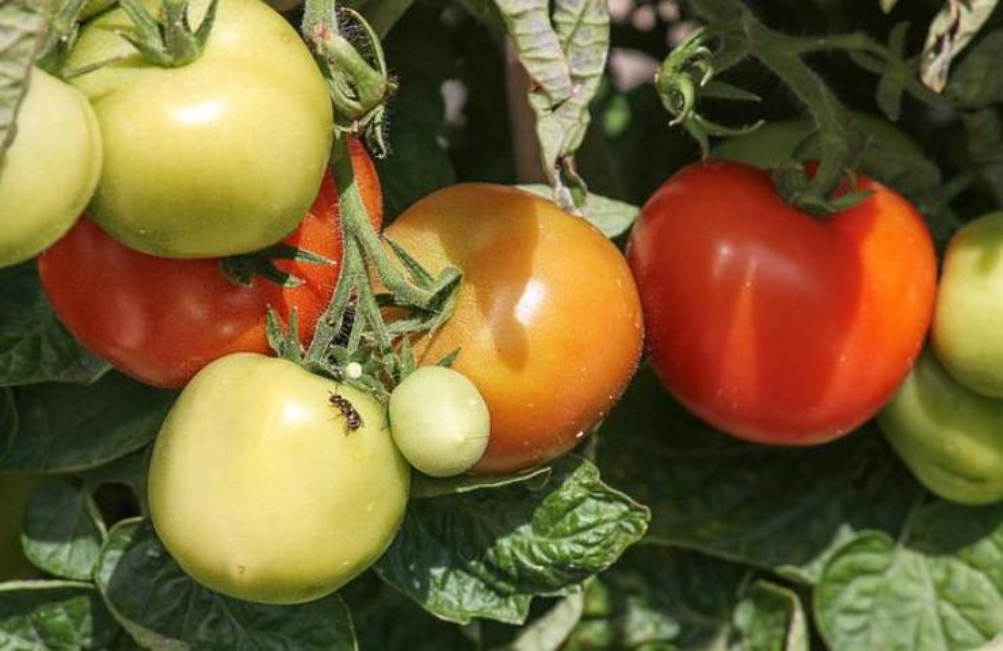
- closest between the small green tomato at (439, 421) and the point at (587, 510): The small green tomato at (439, 421)
- closest between the point at (809, 469) and the point at (586, 528): The point at (586, 528)
- the yellow-green tomato at (274, 480) depth estimate: 482 mm
